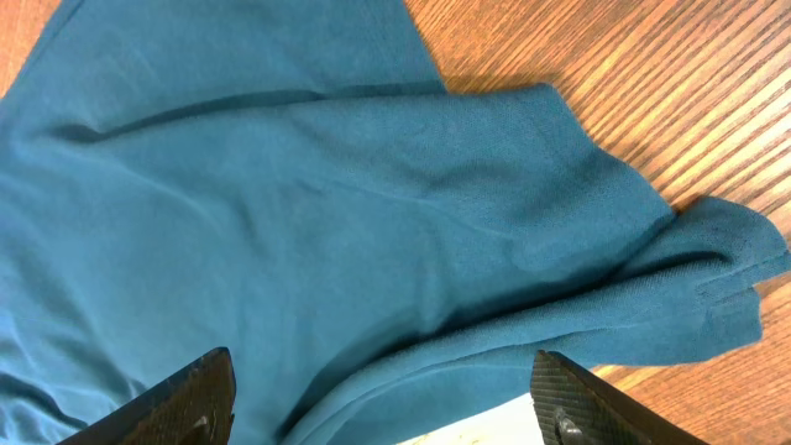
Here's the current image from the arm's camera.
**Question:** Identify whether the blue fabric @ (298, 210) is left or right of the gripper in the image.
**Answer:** Left.

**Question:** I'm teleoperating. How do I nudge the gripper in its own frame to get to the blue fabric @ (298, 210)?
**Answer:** 6.4 centimeters left, 3.5 centimeters down, 17.8 centimeters forward.

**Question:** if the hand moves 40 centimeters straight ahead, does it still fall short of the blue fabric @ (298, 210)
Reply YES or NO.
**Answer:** NO.

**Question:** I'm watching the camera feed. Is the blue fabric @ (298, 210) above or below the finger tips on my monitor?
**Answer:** Above.

